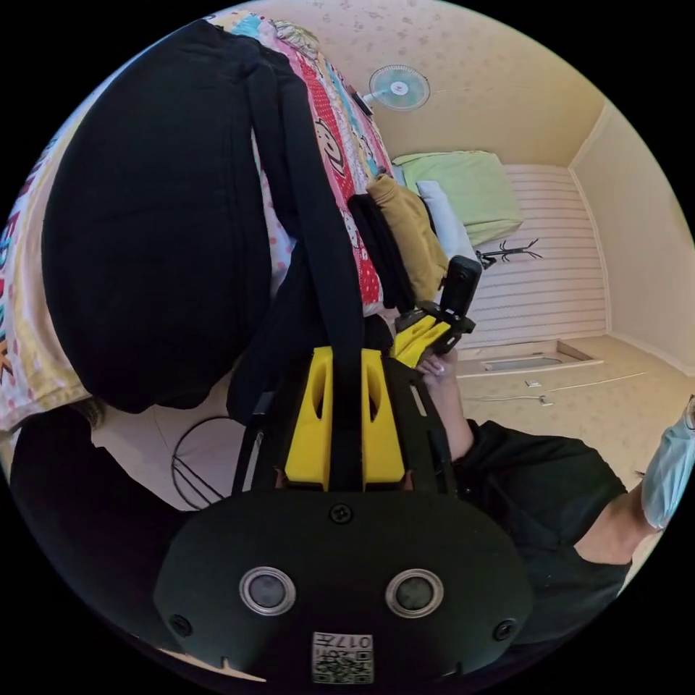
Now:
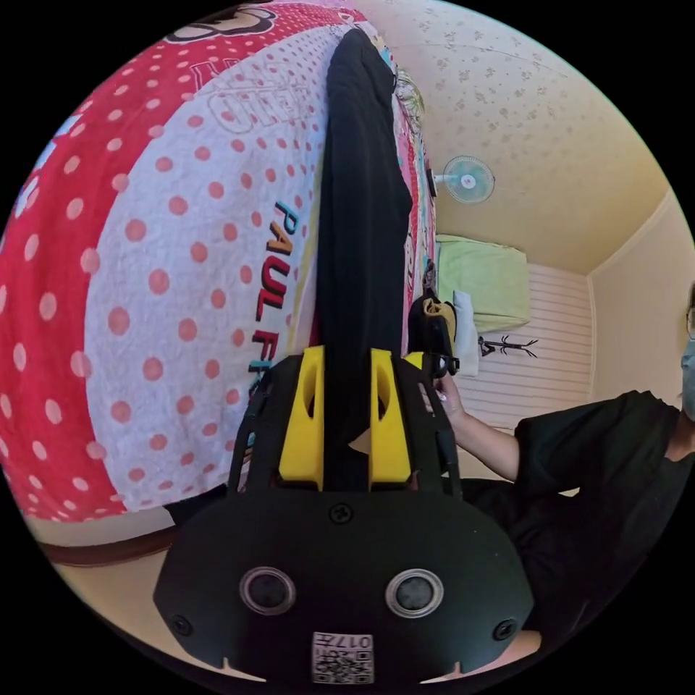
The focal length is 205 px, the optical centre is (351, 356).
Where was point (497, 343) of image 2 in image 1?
[496, 252]
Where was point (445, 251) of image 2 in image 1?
[409, 171]
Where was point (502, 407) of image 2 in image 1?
[519, 320]
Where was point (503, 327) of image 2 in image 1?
[497, 234]
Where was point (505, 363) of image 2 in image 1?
[511, 273]
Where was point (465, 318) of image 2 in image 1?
[436, 202]
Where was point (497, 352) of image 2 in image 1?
[499, 262]
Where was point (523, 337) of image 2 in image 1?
[522, 240]
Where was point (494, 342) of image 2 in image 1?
[493, 251]
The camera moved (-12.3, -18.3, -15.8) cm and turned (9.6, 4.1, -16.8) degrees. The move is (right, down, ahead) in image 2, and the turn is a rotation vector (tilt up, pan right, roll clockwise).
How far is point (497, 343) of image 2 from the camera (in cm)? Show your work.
In image 1: (496, 252)
Lens distortion: too large to triangulate
Depth by eye ≈ 218.5 cm
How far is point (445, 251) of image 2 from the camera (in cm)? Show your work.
In image 1: (409, 171)
Lens distortion: too large to triangulate
Depth by eye ≈ 209.3 cm
